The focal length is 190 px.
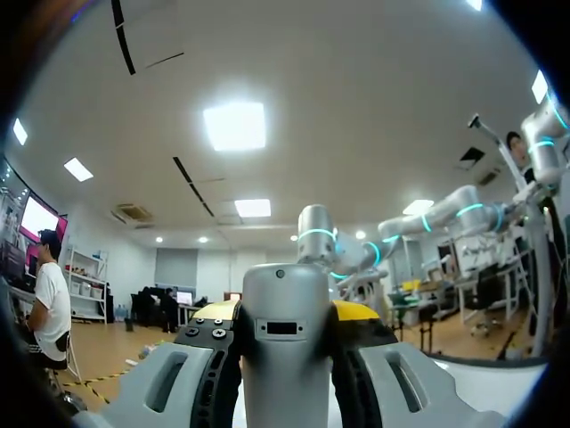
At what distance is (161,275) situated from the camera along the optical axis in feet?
14.384

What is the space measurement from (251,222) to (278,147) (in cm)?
218.2

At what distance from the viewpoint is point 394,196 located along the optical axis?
322.3cm

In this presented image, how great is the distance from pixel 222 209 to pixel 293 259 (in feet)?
7.936

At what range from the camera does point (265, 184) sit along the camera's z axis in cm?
275.6

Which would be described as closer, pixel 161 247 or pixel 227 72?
pixel 227 72

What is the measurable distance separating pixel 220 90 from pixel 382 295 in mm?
2773

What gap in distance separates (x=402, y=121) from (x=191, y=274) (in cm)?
557.5

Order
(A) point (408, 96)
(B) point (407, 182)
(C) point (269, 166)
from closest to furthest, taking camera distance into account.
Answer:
(A) point (408, 96) < (C) point (269, 166) < (B) point (407, 182)

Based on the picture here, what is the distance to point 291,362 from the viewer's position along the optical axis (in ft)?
0.229

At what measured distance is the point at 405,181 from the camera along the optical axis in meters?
2.754

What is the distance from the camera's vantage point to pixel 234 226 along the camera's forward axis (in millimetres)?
3987

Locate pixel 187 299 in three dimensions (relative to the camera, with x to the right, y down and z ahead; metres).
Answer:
(-2.736, 2.102, 4.210)

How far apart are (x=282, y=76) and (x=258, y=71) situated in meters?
0.211

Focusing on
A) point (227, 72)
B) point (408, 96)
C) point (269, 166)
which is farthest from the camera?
point (269, 166)

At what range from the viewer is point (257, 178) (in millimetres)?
2623

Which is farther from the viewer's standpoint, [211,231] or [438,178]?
[211,231]

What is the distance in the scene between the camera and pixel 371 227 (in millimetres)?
4543

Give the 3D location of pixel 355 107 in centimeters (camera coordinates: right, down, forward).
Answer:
(66.7, -114.2, 157.4)

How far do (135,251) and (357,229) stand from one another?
6146 millimetres

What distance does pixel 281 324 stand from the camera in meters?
0.077

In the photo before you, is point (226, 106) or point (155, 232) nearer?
point (226, 106)

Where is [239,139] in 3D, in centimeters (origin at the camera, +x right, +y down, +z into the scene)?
(-54.1, -86.7, 184.0)
